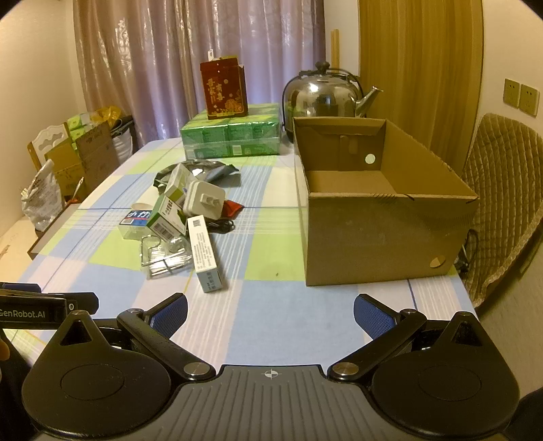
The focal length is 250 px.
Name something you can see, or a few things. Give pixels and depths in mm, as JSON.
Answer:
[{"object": "cardboard box", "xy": [384, 234], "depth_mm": 260}]

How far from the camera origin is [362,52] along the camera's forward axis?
24.22 inches

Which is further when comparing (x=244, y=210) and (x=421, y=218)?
(x=244, y=210)

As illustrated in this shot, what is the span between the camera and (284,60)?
130.9cm

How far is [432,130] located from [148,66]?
1691 millimetres

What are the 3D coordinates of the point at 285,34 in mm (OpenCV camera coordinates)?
(98, -1217, 1199)

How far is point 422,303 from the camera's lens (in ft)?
0.904

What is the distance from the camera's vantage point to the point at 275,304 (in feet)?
0.987

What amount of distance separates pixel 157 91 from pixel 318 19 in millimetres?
1133

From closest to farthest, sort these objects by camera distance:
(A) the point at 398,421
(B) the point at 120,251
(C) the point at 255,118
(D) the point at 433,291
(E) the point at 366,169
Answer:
1. (A) the point at 398,421
2. (D) the point at 433,291
3. (B) the point at 120,251
4. (E) the point at 366,169
5. (C) the point at 255,118

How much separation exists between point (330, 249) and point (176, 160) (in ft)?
1.880

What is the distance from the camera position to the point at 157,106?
57.41 inches

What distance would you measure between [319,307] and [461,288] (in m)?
0.215

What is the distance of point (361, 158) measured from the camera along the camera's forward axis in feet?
1.783

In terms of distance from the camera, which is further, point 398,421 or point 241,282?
point 241,282

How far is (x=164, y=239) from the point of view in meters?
0.362

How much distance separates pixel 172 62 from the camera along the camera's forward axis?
126.4cm

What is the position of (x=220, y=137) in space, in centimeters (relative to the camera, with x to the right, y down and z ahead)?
(-13.0, -25.2, 62.6)
